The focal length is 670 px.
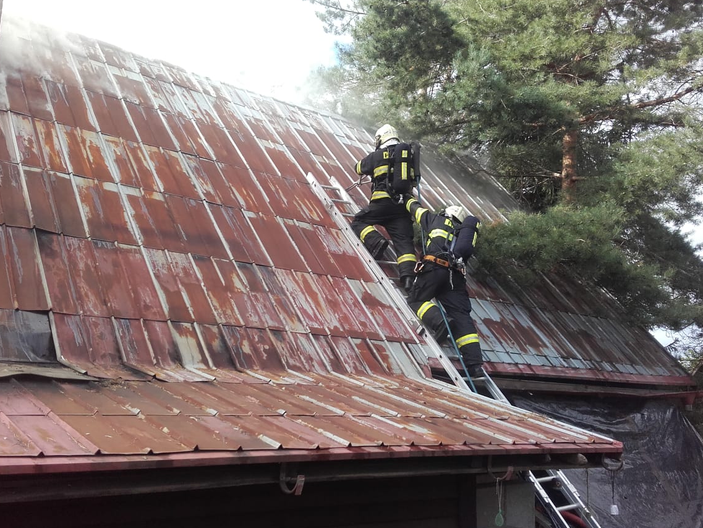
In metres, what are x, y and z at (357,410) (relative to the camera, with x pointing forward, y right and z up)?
(4.10, 0.04, -0.90)

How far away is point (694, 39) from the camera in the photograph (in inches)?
432

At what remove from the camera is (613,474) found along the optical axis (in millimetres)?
7674

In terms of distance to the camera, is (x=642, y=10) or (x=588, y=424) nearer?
(x=588, y=424)

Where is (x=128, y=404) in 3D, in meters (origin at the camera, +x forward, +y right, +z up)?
(3.38, -1.13, -0.71)

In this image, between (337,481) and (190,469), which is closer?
(190,469)

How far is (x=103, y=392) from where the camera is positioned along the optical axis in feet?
11.6

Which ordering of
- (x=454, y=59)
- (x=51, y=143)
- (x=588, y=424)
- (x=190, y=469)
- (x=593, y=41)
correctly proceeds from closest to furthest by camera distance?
(x=190, y=469), (x=51, y=143), (x=588, y=424), (x=454, y=59), (x=593, y=41)

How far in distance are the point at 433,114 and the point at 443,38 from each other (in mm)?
1136

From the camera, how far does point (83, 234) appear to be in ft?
16.0

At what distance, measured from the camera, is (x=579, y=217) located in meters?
8.83

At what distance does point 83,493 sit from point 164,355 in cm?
164

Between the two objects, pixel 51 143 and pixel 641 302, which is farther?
pixel 641 302

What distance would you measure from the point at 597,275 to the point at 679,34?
531 centimetres

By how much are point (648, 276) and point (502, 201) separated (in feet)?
10.2

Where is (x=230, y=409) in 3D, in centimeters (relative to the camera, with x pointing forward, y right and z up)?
(357, -65, -78)

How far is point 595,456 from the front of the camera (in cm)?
471

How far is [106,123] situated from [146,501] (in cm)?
427

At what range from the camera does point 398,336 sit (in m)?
6.01

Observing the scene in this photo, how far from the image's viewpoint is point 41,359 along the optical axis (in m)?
3.82

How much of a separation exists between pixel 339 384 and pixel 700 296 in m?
9.41

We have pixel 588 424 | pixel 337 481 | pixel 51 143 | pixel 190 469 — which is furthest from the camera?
pixel 588 424

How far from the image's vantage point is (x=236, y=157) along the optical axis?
7448 mm
